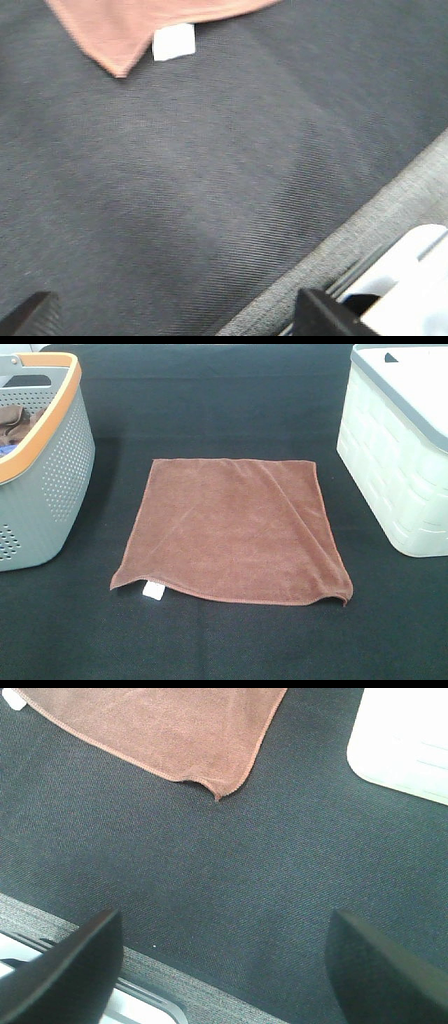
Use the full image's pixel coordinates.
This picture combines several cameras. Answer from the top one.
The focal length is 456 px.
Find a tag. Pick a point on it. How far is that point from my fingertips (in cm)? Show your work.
Where the fingertips would meet: pixel (175, 323), depth ≈ 12.1 cm
Tag: pixel (175, 42), depth ≈ 36.8 cm
Forward = object depth - fingertip depth = 36.8 - 12.1 = 24.7 cm
Right of the fingertips ≈ 0.0 cm
Down from the fingertips ≈ -16.0 cm
Total distance = sqrt(forward^2 + right^2 + down^2) = sqrt(24.7^2 + 0.0^2 + (-16.0)^2) = 29.4 cm
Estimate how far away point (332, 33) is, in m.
0.381
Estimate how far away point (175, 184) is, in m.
0.339
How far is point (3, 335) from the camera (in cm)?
9.1
